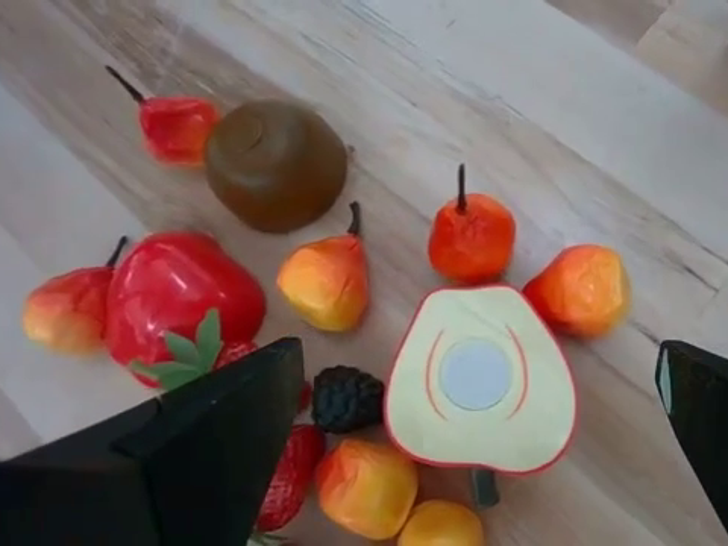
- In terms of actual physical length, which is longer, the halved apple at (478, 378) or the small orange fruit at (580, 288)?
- The halved apple.
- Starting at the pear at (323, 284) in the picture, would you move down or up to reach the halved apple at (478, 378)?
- Down.
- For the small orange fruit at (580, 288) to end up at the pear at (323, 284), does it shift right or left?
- Left.
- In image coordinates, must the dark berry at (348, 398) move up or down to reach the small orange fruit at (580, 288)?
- Up.
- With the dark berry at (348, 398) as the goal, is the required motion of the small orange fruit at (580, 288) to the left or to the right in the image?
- Left.
